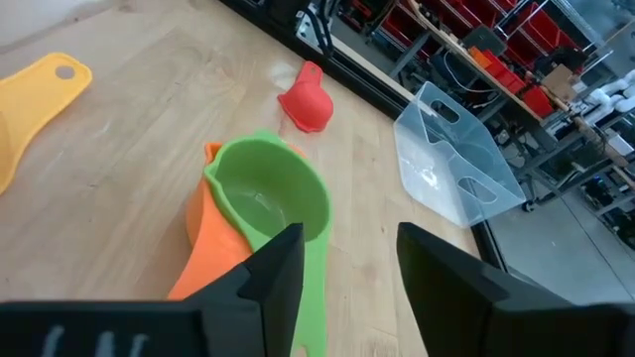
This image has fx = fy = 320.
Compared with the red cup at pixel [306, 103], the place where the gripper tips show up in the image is lower.
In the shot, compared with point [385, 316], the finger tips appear higher.
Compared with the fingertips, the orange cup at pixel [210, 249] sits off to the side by 6 cm to the left.
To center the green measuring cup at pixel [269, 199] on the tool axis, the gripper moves 4 cm to the left and 4 cm down.
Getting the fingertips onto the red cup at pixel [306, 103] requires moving 2 cm to the left, 1 cm up and 25 cm forward.
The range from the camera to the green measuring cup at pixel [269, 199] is 23 cm.
